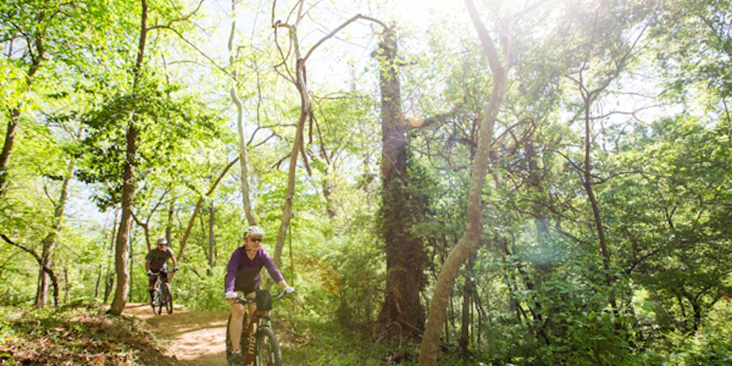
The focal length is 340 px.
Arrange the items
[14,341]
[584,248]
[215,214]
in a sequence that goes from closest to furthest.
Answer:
[14,341]
[584,248]
[215,214]

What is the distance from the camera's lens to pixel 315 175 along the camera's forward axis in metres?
12.3

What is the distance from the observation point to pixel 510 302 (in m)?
11.2

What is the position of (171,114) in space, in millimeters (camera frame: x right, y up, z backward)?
(-4520, 1582, -7934)

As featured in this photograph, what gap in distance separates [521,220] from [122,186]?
9.38m

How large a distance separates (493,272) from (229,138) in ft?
33.2

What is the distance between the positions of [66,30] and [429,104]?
28.6 feet

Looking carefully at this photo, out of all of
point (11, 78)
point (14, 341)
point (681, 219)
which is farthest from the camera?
point (681, 219)

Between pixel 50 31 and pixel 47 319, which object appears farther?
pixel 50 31

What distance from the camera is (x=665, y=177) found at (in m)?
7.55

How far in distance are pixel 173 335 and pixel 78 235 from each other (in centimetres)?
1205

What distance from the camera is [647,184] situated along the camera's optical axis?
7891 mm

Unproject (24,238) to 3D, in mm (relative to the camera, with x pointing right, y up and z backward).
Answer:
(-11877, -1942, -11867)

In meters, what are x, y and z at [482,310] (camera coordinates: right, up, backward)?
(3.48, -3.80, -10.15)

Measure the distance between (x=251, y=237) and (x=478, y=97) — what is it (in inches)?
247

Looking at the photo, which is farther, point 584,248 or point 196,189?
point 196,189

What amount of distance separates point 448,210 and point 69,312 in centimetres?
816

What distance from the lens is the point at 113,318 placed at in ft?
24.2

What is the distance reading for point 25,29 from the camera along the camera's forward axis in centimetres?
716

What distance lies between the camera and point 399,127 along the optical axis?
9.99m

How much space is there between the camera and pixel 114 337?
5.96 m

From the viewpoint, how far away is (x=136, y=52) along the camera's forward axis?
26.1 ft

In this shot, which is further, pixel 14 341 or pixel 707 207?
pixel 707 207
